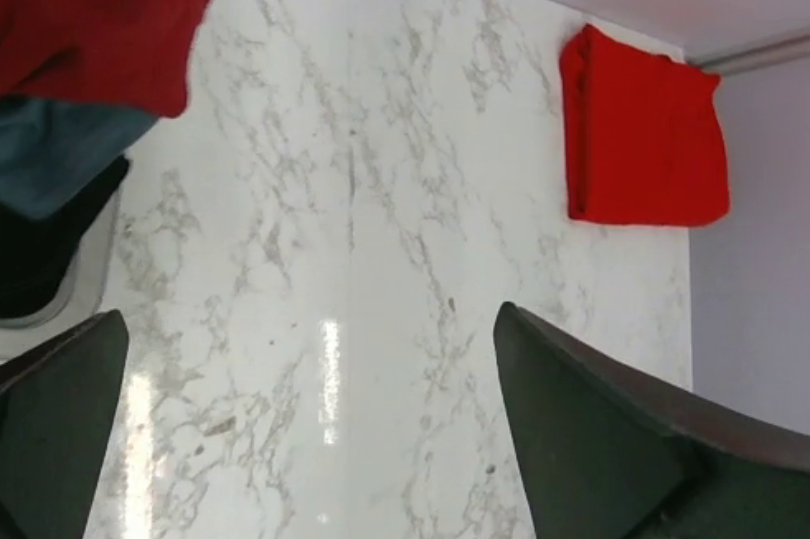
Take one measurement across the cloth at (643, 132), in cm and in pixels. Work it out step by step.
True size ≈ 19.4 cm
Edges: (639, 50), (649, 223)
Size in pixels = √((649 − 639)² + (223 − 50)²) = 173 px
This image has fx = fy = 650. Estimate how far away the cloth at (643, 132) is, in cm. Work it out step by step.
Depth = focal length × true size ÷ size in pixels = 650 × 19.4 ÷ 173 = 72.9 cm
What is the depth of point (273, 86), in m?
0.50
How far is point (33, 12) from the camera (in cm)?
30.9
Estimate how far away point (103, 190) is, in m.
0.34
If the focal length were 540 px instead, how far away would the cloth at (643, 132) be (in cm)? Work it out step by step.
Depth = focal length × true size ÷ size in pixels = 540 × 19.4 ÷ 173 = 60.6 cm
